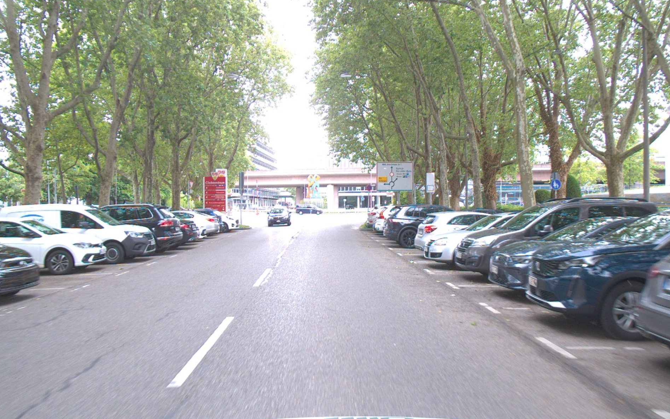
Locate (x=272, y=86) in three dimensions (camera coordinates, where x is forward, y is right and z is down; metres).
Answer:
(53.76, -5.93, -11.06)

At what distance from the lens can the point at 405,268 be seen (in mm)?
14556

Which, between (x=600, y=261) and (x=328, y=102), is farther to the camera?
(x=328, y=102)

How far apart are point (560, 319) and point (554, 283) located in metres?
1.02

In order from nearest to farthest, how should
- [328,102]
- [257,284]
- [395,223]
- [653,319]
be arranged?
[653,319] → [257,284] → [395,223] → [328,102]

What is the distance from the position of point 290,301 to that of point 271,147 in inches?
1925

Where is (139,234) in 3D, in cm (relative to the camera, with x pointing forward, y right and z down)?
(1744, -594, 71)

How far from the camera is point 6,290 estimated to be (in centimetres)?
953

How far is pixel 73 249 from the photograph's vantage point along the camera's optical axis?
14.4m

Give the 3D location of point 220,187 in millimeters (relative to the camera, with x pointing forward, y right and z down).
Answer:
(44430, -8864, -1623)

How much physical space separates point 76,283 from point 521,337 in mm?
9537

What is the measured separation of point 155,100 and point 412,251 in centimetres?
1756

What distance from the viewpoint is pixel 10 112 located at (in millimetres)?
39123

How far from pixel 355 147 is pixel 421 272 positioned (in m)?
43.4

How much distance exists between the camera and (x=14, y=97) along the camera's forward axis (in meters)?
37.5

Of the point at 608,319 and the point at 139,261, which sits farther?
the point at 139,261

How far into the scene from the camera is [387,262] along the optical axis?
1604 centimetres

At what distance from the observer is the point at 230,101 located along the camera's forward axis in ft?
143

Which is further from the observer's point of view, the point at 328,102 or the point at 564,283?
the point at 328,102

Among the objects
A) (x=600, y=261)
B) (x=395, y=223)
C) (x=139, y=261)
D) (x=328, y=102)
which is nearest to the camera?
(x=600, y=261)

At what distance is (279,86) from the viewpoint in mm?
54753

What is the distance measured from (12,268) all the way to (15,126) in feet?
124

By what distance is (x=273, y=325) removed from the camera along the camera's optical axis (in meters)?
7.47
